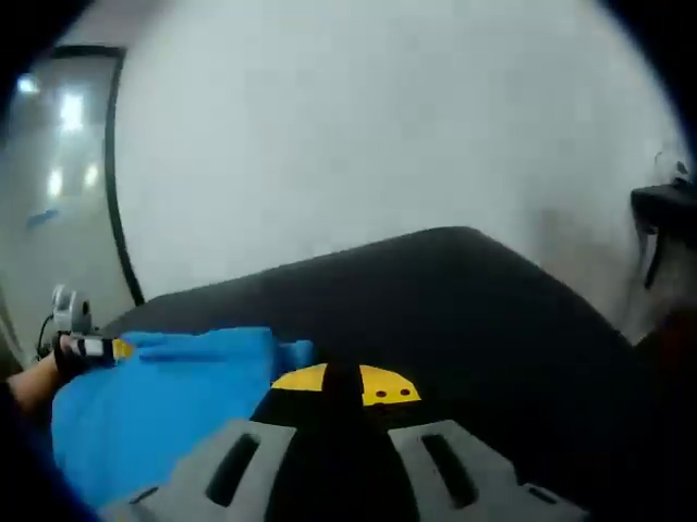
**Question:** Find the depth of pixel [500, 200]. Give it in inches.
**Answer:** 15.6

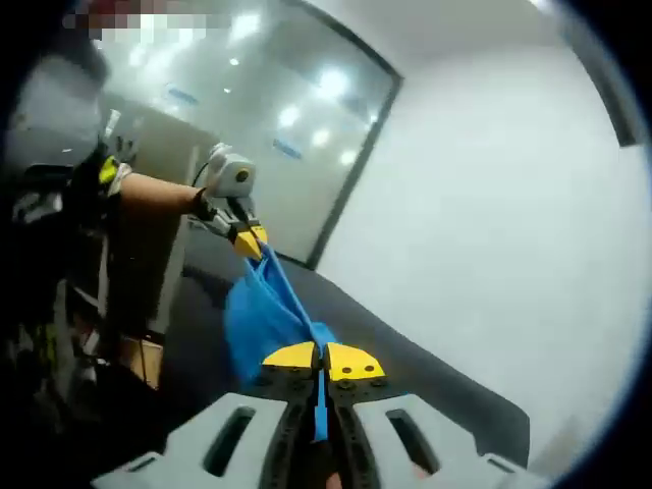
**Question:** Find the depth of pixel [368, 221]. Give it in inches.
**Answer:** 41.4

